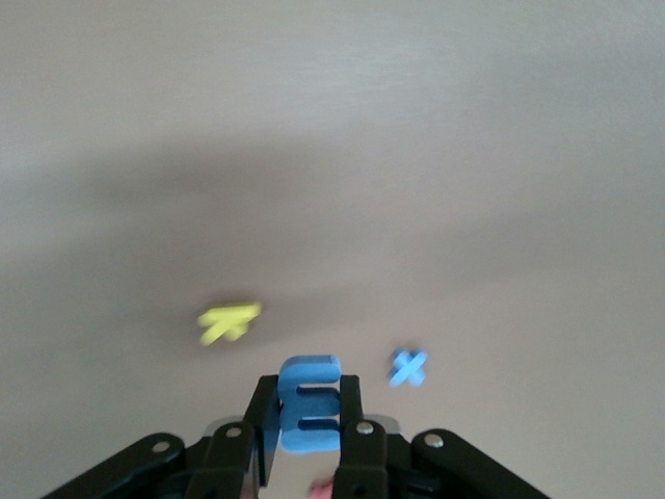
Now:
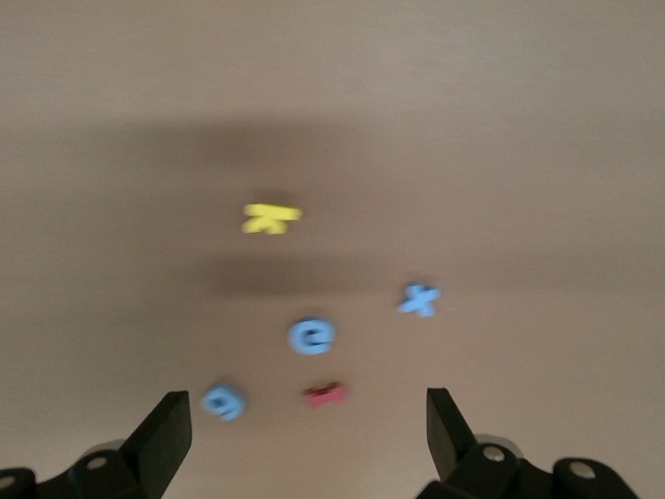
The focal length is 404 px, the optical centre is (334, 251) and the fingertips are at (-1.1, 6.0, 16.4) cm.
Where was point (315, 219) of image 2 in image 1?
[276, 311]
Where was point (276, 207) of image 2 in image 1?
[232, 308]
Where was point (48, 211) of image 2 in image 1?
out of view
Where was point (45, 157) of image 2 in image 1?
out of view
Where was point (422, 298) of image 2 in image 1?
[410, 366]
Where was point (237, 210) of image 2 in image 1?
[191, 321]
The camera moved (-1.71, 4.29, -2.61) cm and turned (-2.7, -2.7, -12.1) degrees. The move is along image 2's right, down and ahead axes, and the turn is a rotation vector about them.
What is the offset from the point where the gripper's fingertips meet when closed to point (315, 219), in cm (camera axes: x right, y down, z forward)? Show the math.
In image 1: (276, 311)
Lens distortion: small
Without the rotation = (276, 311) rotated by (2.7, 2.7, 12.1) degrees = (286, 280)
Parallax in y = 280 - 219 = 61 px
Pixels from centre = 280 - 251 = 29 px
Depth = (focal length · move down - pixels from centre · move ahead) / parallax = (404 · 4.29 - 29 · (-2.61)) / 61 = (1733.16 - (-75.69)) / 61 = 1808.85 / 61 = 29.7 cm
Right of the camera = (x - centre x) · depth / focal length = (315 - 334) · 29.7 / 404 = -1.4 cm
Down from the camera = (y - centre y) · depth / focal length = (219 - 251) · 29.7 / 404 = -2.4 cm
From the fingertips = (right, down, depth) - fingertips = (-1.4, -2.4, 29.7) - (-1.1, 6.0, 16.4) = (-0.3, -8.4, 13.3) cm
Would the fingertips close on that exact spot? no
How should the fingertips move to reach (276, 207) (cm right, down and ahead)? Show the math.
In image 1: (232, 308)
Lens distortion: small
Without the rotation = (232, 308) rotated by (2.7, 2.7, 12.1) degrees = (245, 268)
Parallax in y = 268 - 207 = 61 px
Pixels from centre = 268 - 251 = 17 px
Depth = (focal length · move down - pixels from centre · move ahead) / parallax = (404 · 4.29 - 17 · (-2.61)) / 61 = (1733.16 - (-44.37)) / 61 = 1777.53 / 61 = 29.1 cm
Right of the camera = (x - centre x) · depth / focal length = (276 - 334) · 29.1 / 404 = -4.2 cm
Down from the camera = (y - centre y) · depth / focal length = (207 - 251) · 29.1 / 404 = -3.2 cm
From the fingertips = (right, down, depth) - fingertips = (-4.2, -3.2, 29.1) - (-1.1, 6.0, 16.4) = (-3.1, -9.2, 12.7) cm
Would the fingertips close on that exact spot? no
